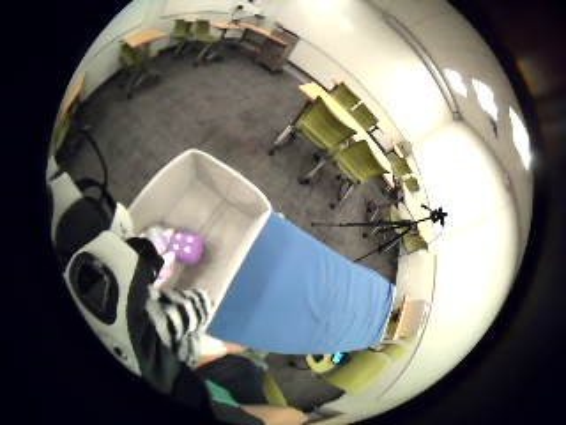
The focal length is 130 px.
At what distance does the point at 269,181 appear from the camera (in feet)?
3.995

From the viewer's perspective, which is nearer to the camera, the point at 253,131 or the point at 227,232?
the point at 227,232

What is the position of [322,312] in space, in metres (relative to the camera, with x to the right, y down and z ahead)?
(0.123, 0.377, 0.374)

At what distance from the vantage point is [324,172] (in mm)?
1572

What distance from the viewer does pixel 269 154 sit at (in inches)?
51.62

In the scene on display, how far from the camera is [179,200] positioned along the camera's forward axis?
0.944 feet

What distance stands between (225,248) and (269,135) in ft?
4.656

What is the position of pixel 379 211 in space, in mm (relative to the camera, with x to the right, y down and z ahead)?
(1363, 106, 1732)

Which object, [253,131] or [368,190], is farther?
[368,190]

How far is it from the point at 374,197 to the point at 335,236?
3.681ft

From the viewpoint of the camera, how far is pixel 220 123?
1.181 m

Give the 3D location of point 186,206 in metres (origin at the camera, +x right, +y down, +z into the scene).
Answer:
(-0.265, 0.005, 0.298)

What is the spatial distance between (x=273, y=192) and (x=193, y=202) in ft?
2.970

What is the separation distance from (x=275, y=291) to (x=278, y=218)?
22.7 centimetres

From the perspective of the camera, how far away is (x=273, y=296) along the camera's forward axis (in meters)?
0.348

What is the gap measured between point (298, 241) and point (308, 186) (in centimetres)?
102.8

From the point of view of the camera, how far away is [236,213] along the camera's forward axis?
344mm

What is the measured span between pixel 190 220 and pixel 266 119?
1.619 m

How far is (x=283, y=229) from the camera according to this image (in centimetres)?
42.4

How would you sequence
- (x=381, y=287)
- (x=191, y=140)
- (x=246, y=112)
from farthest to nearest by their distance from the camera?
(x=246, y=112), (x=191, y=140), (x=381, y=287)

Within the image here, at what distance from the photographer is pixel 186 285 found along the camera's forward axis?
236 millimetres

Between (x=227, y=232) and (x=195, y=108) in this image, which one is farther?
(x=195, y=108)

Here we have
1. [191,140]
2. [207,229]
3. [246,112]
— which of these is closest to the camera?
[207,229]
